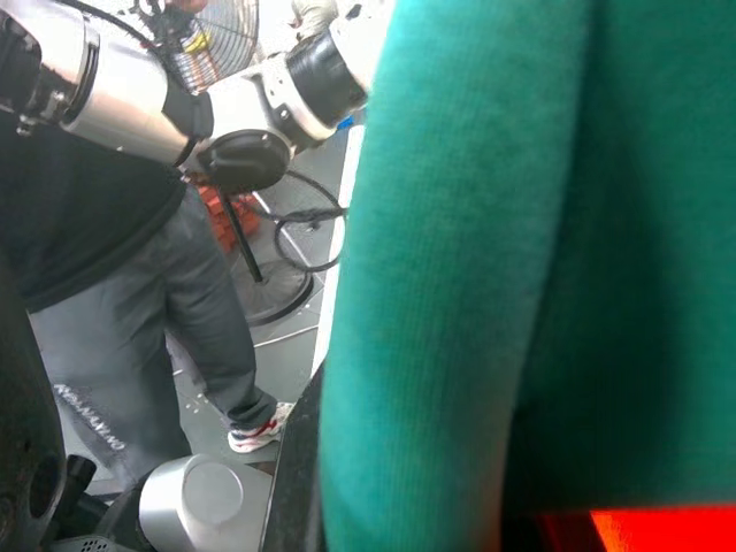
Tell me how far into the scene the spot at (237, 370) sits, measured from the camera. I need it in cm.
91 cm

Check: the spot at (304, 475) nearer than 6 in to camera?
yes

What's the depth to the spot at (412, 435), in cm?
5 cm

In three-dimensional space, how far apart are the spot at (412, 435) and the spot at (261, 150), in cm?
30 cm

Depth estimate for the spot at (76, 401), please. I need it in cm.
61 cm

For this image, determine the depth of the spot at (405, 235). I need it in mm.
54 mm

